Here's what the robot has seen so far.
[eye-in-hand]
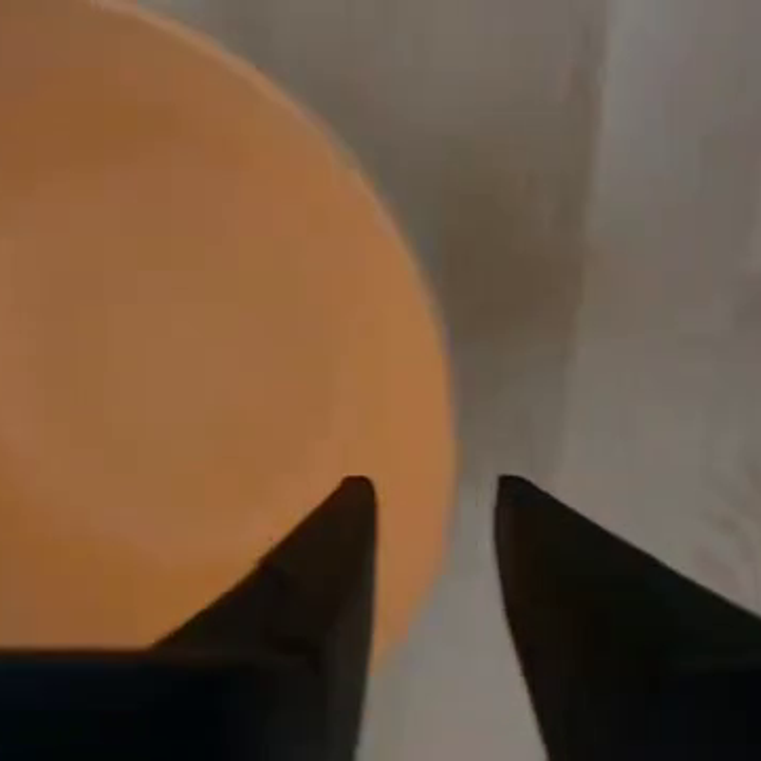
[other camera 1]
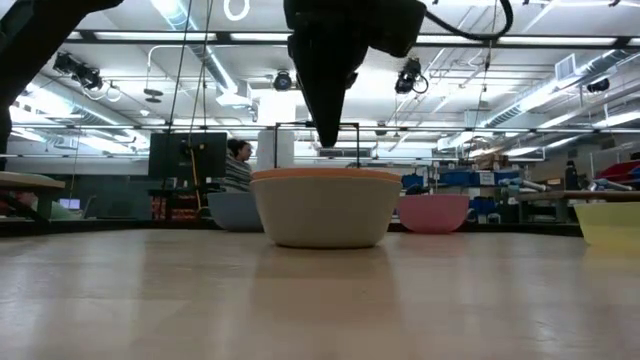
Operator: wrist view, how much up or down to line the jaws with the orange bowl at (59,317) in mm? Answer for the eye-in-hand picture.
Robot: Jog 7 mm up.
